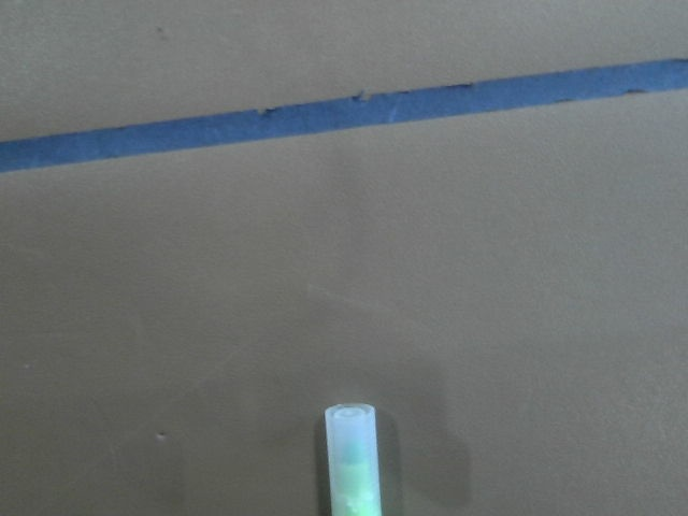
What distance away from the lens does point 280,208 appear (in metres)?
0.163

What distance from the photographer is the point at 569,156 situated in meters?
0.162

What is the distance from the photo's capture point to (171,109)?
16.3cm

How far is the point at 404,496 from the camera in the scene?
16.5 centimetres

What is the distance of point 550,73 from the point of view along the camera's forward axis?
0.530ft

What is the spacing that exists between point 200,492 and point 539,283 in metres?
0.131

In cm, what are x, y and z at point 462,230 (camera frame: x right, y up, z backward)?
(3.8, 1.0, -16.3)

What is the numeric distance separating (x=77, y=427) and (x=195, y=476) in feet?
0.138

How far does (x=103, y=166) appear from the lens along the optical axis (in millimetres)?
163

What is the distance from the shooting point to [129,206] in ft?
0.536

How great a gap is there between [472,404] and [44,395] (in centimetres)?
14.1

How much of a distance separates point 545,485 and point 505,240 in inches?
3.22

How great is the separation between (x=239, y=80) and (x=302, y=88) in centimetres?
2.1

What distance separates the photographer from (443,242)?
0.534 feet

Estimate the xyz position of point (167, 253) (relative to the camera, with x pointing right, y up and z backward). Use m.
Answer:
(-0.058, 0.003, -0.164)

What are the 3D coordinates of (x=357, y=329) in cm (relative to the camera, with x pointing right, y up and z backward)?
(0.4, -2.2, -16.4)

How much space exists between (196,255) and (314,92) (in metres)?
0.065

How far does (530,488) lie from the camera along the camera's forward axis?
0.539 ft
